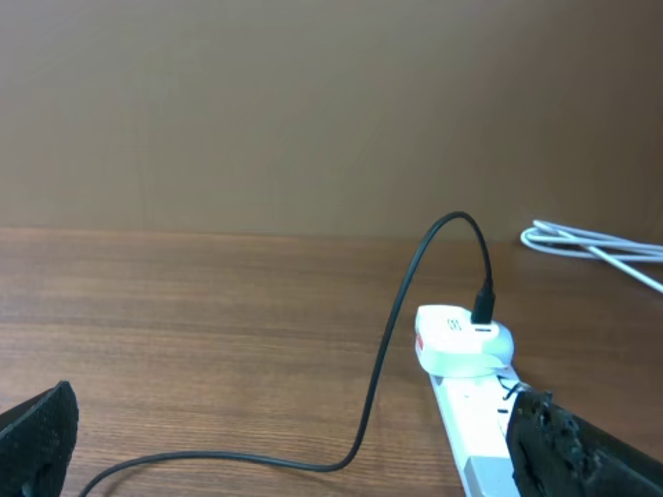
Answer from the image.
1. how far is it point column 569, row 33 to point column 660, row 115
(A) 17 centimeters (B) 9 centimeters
(A)
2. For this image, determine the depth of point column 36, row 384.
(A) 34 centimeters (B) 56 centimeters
(A)
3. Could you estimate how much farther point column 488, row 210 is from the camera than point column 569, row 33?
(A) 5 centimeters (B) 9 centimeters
(B)
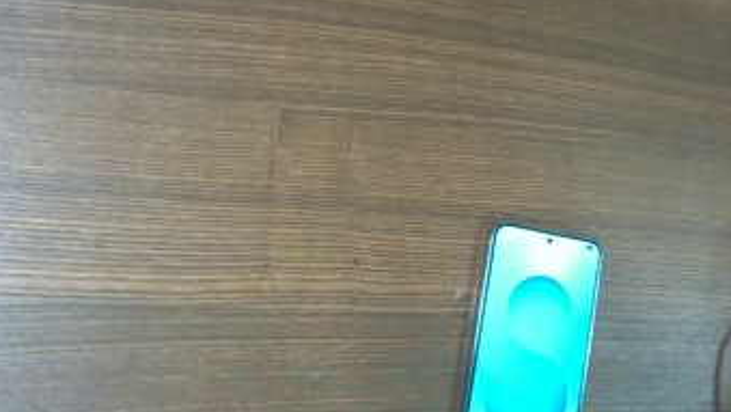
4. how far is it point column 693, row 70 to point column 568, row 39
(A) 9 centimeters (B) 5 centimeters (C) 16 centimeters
(A)
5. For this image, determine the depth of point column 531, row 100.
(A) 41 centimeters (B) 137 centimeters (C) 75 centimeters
(A)
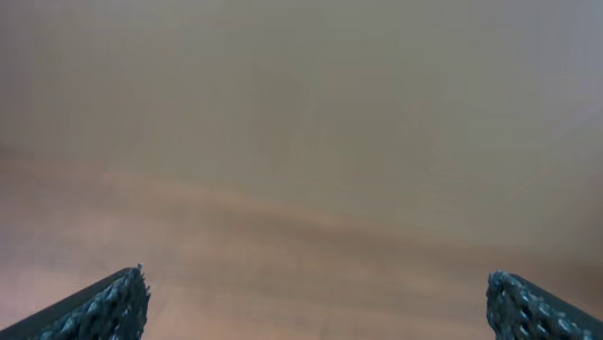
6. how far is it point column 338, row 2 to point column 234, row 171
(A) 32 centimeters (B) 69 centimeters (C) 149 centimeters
(A)
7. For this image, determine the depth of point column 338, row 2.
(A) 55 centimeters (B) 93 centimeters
(A)
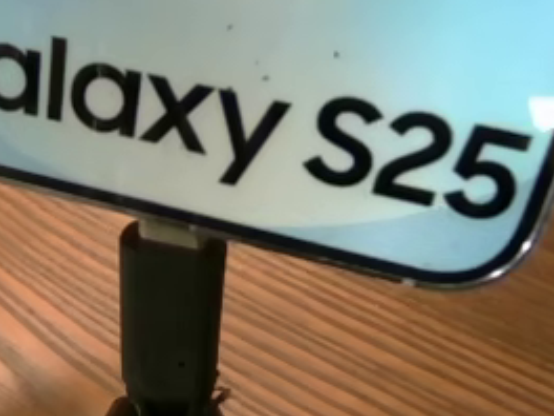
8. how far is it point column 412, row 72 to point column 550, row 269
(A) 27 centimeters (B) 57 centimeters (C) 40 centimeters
(A)
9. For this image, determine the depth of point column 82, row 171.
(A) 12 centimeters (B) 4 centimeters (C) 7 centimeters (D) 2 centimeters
(C)
